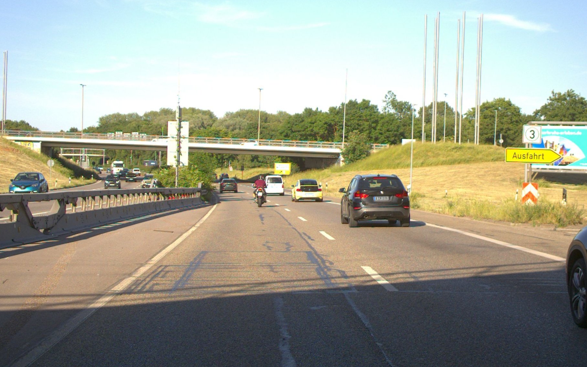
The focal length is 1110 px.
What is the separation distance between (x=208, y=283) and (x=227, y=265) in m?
3.23

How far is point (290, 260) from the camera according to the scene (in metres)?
19.8

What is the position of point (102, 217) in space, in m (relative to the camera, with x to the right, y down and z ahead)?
(-5.06, 0.88, 29.21)

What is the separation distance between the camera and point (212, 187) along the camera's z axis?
6874 centimetres

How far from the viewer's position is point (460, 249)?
2278 cm

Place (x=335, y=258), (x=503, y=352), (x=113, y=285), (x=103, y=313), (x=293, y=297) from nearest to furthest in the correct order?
(x=503, y=352) < (x=103, y=313) < (x=293, y=297) < (x=113, y=285) < (x=335, y=258)

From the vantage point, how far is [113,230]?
88.0 ft

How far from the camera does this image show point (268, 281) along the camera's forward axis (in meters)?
15.6

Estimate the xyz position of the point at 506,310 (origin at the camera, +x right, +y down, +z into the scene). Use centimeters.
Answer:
(241, 142, 1252)

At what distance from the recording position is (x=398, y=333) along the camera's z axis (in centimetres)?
1055

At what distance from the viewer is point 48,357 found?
361 inches

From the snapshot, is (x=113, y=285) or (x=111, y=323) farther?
(x=113, y=285)

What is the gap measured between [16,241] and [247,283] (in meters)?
6.57

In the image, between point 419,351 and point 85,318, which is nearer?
point 419,351

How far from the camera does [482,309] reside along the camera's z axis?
12.5 meters

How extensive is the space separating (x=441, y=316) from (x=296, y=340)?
7.36 feet

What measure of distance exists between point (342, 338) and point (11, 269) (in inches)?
285

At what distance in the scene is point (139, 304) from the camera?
12.8 meters

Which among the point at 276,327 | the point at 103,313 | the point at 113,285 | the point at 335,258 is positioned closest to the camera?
the point at 276,327

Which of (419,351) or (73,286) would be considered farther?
(73,286)

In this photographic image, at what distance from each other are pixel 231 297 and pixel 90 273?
3288 mm

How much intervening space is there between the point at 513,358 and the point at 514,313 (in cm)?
296

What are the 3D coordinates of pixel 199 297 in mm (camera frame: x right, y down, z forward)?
(-1158, 1389, 13618)
